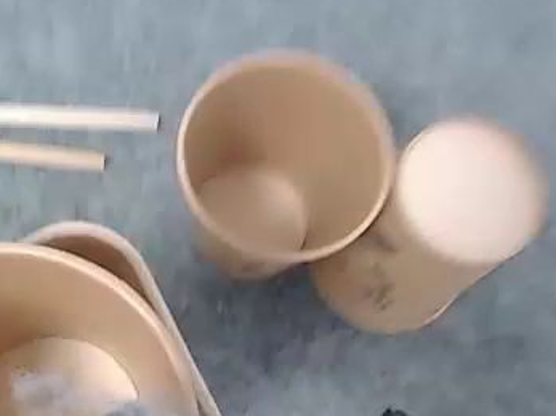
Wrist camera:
From the image, the width of the brown paper cup @ <467, 205> is estimated at 5 cm.
Along its longest axis, the brown paper cup @ <467, 205> measures 10 cm.
The depth of the brown paper cup @ <467, 205> is 26 cm.
